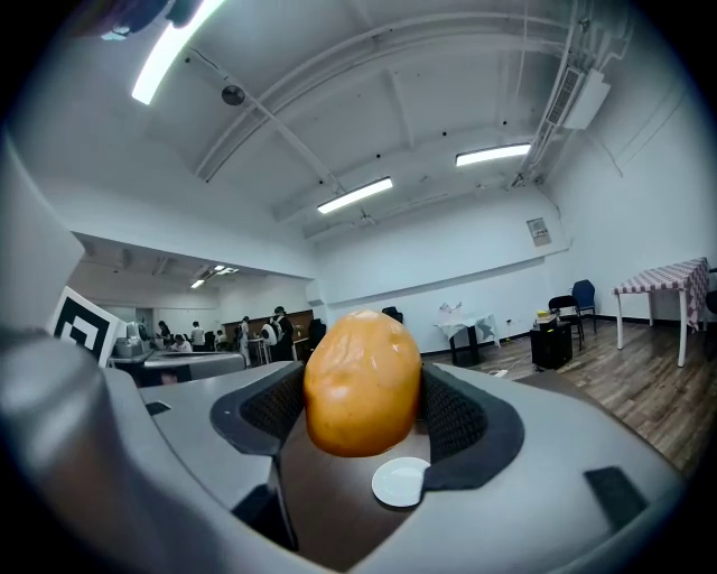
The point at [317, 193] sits 10.2 feet from the camera.
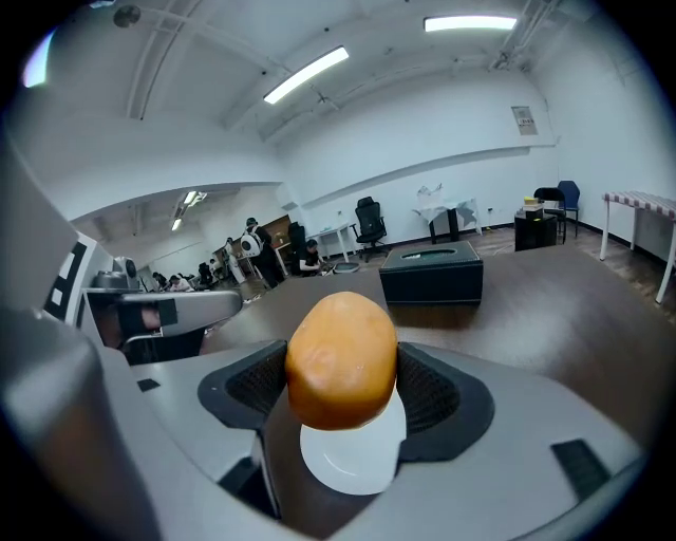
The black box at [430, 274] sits 1.0 feet from the camera.
